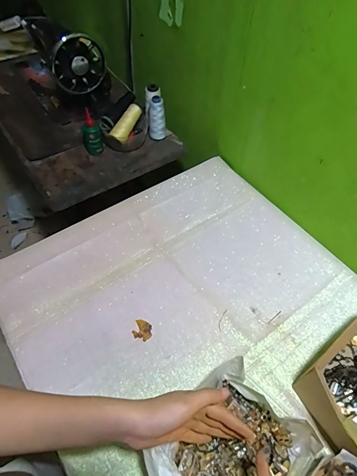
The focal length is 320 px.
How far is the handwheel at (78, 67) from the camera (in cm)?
78.8
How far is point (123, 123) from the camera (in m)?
0.821
